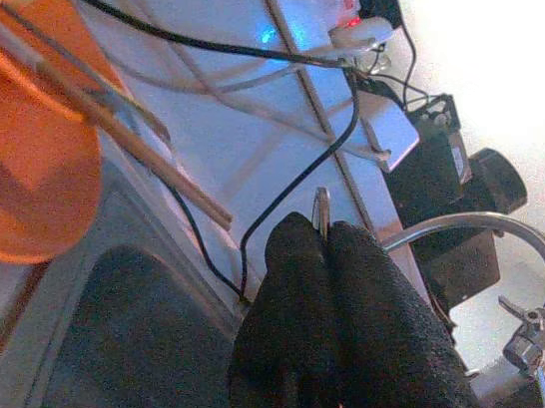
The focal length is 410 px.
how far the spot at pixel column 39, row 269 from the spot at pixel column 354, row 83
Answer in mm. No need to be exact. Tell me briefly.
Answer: Approximately 331 millimetres.
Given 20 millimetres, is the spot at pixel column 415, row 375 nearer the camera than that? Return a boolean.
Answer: False
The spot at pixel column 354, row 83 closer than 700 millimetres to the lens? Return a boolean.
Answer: True
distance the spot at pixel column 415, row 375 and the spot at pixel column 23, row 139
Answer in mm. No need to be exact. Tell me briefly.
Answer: Close to 234 millimetres.
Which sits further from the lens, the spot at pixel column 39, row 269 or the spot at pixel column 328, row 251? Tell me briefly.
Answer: The spot at pixel column 39, row 269 is more distant.
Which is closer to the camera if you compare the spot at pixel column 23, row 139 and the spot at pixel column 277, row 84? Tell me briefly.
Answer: Closer: the spot at pixel column 23, row 139
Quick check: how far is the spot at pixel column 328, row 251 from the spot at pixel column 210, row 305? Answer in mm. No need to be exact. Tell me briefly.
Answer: About 356 millimetres.
